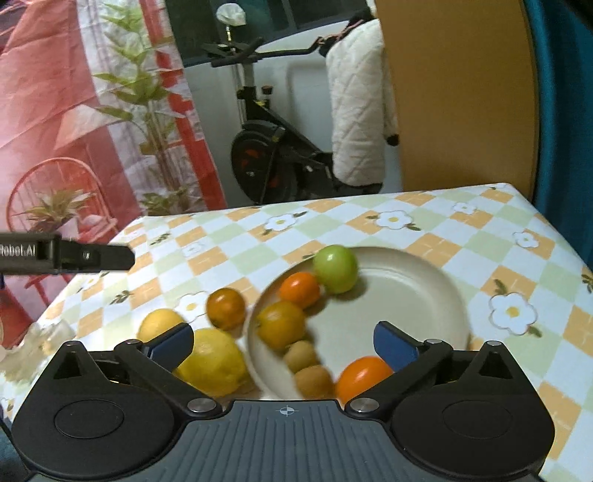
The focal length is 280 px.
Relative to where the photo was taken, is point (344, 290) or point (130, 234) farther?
point (130, 234)

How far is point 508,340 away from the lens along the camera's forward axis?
178mm

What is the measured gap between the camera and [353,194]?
1.066 meters

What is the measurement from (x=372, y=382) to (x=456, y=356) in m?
0.098

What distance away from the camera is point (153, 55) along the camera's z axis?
2.573ft

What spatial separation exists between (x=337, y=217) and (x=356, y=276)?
0.579 feet

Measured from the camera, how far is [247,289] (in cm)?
33.1

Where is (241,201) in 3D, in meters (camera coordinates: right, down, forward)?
(-0.268, -0.349, 1.630)

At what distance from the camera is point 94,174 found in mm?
805

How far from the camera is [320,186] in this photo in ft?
3.804

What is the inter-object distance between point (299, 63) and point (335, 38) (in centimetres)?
48.7

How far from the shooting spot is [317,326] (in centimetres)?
25.4

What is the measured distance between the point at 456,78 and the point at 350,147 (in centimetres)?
39.4

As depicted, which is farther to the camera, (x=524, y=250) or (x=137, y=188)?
(x=137, y=188)

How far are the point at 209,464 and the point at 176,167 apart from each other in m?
1.177

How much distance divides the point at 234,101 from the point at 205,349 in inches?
64.27

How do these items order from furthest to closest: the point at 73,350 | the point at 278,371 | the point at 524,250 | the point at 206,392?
the point at 524,250 → the point at 278,371 → the point at 206,392 → the point at 73,350

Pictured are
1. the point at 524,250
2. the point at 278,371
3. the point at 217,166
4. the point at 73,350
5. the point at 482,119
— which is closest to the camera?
the point at 73,350

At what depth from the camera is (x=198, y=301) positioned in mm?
334

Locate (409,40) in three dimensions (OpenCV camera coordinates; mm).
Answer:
(237, -420, 366)

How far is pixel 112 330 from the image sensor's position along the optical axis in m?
0.321

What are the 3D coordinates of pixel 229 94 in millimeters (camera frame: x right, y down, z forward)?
(-334, -983, 1421)

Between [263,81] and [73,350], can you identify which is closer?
[73,350]
